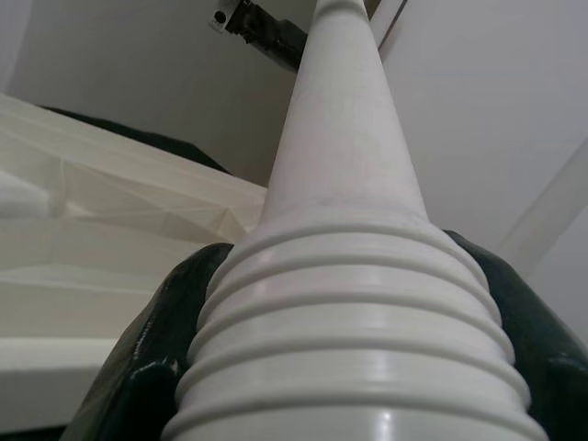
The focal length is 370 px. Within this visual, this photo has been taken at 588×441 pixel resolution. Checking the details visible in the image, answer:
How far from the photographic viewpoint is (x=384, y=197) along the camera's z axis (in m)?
0.064

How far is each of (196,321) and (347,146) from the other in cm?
4.3

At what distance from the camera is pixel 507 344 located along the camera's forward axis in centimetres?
6.1

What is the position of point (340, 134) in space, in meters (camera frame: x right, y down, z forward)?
(0.010, -0.016, 0.076)

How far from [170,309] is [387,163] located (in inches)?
1.90

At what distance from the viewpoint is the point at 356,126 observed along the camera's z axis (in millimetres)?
79

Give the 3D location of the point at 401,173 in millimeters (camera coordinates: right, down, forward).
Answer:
(21, -8, 71)

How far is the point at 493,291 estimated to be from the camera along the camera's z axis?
6.8 centimetres

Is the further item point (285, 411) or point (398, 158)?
point (398, 158)

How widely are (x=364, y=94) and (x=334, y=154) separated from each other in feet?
0.095

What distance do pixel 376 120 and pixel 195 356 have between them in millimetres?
60

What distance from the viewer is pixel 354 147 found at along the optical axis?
7.3 centimetres

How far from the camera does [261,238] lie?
0.198 ft

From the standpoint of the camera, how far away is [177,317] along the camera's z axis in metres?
0.064

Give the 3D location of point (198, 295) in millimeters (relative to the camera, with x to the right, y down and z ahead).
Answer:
(-17, 15, 68)

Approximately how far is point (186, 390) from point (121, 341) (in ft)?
0.048

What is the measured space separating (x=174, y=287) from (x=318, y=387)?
0.115ft

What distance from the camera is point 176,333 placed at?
62mm

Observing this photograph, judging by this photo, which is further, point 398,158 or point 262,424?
point 398,158

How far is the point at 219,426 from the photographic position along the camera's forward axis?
49mm
